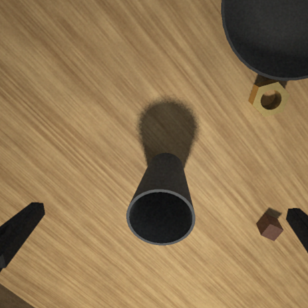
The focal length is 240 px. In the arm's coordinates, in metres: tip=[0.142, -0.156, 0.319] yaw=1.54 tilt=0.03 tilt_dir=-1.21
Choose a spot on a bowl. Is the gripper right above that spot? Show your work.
Bowl: pixel (292, 5)
Where the gripper would land: (174, 96)
Offset right in the picture ≈ 0.128 m
Offset up in the picture ≈ 0.109 m
Picture right, in the arm's axes = (cos(yaw), sin(yaw)) = (cos(1.54), sin(1.54)) = (0.031, 1.000)
Picture up, in the arm's axes = (-sin(yaw), cos(yaw)) = (-1.000, 0.031)
Move = offset right * picture right + offset up * picture up = 0.128 * (0.031, 1.000) + 0.109 * (-1.000, 0.031) = (-0.105, 0.131) m
Goal = tip + move = (0.142, -0.156) + (-0.105, 0.131) = (0.037, -0.025) m
Length of the move = sqrt((-0.105)^2 + 0.131^2) = 0.168 m
Lined up (within 0.02 m)? 0.168 >= 0.02, so no
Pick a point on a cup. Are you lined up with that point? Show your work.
Cup: pixel (162, 208)
Where the gripper would land: (174, 96)
Offset right in the picture ≈ -0.011 m
Offset up in the picture ≈ -0.134 m
Picture right, in the arm's axes = (cos(yaw), sin(yaw)) = (cos(1.54), sin(1.54)) = (0.031, 1.000)
Picture up, in the arm's axes = (-sin(yaw), cos(yaw)) = (-1.000, 0.031)
Move = offset right * picture right + offset up * picture up = -0.011 * (0.031, 1.000) + (-0.134) * (-1.000, 0.031) = (0.134, -0.015) m
Goal = tip + move = (0.142, -0.156) + (0.134, -0.015) = (0.276, -0.171) m
Length of the move = sqrt(0.134^2 + (-0.015)^2) = 0.135 m
Lined up (within 0.02 m)? 0.135 >= 0.02, so no
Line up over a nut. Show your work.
Nut: pixel (277, 102)
Where the gripper would land: (174, 96)
Offset right in the picture ≈ 0.127 m
Offset up in the picture ≈ 0.000 m
Picture right, in the arm's axes = (cos(yaw), sin(yaw)) = (cos(1.54), sin(1.54)) = (0.031, 1.000)
Picture up, in the arm's axes = (-sin(yaw), cos(yaw)) = (-1.000, 0.031)
Move = offset right * picture right + offset up * picture up = 0.127 * (0.031, 1.000) + 0.000 * (-1.000, 0.031) = (0.004, 0.127) m
Goal = tip + move = (0.142, -0.156) + (0.004, 0.127) = (0.146, -0.029) m
Length of the move = sqrt(0.004^2 + 0.127^2) = 0.127 m
Lined up before the move (within 0.02 m)? 0.127 >= 0.02, so no
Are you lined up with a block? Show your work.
Block: pixel (269, 227)
Where the gripper would land: (174, 96)
Offset right in the picture ≈ 0.145 m
Offset up in the picture ≈ -0.182 m
Picture right, in the arm's axes = (cos(yaw), sin(yaw)) = (cos(1.54), sin(1.54)) = (0.031, 1.000)
Picture up, in the arm's axes = (-sin(yaw), cos(yaw)) = (-1.000, 0.031)
Move = offset right * picture right + offset up * picture up = 0.145 * (0.031, 1.000) + (-0.182) * (-1.000, 0.031) = (0.186, 0.139) m
Goal = tip + move = (0.142, -0.156) + (0.186, 0.139) = (0.328, -0.017) m
Length of the move = sqrt(0.186^2 + 0.139^2) = 0.232 m
Lined up (within 0.02 m)? 0.232 >= 0.02, so no
